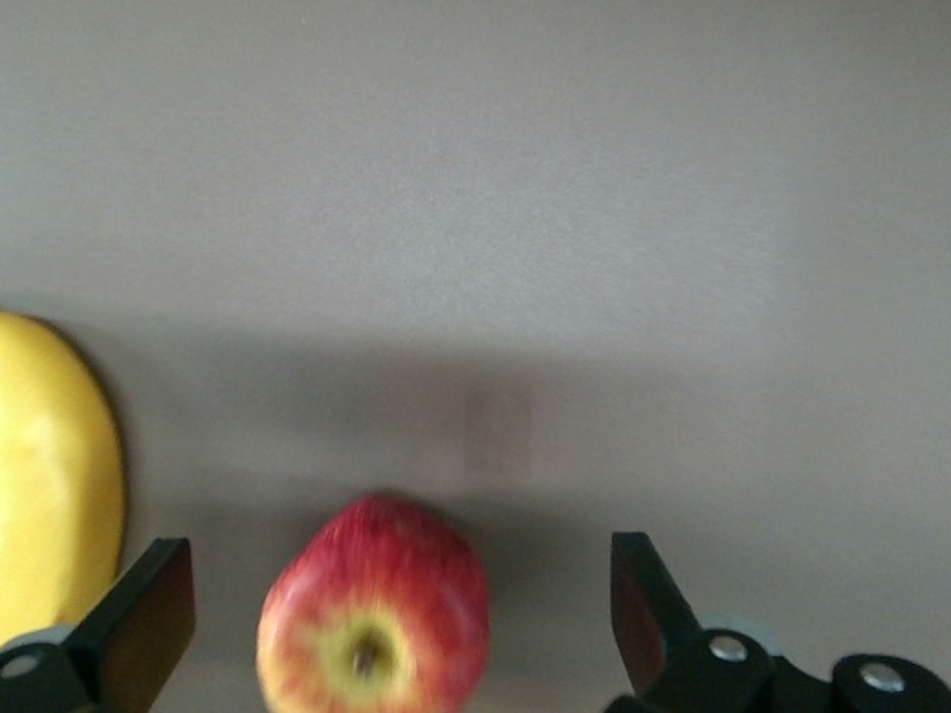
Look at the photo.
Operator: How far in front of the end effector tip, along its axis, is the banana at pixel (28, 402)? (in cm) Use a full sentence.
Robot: Along the tool axis, the banana at pixel (28, 402) sits beyond the tool tip by 8 cm.
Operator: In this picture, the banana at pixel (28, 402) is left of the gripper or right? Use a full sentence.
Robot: In the photo, the banana at pixel (28, 402) is found to the left of the gripper.
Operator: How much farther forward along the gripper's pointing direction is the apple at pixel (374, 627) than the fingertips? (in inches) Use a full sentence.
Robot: The gripper's remaining advance to be level with the apple at pixel (374, 627) is 2 in.
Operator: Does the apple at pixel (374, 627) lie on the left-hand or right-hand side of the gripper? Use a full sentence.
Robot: To grasp the apple at pixel (374, 627), the jaws have to slide left.
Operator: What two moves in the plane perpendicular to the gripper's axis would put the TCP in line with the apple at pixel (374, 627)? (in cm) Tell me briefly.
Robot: You'd move 1 cm left and 5 cm down.
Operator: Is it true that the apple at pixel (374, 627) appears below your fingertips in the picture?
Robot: Yes.
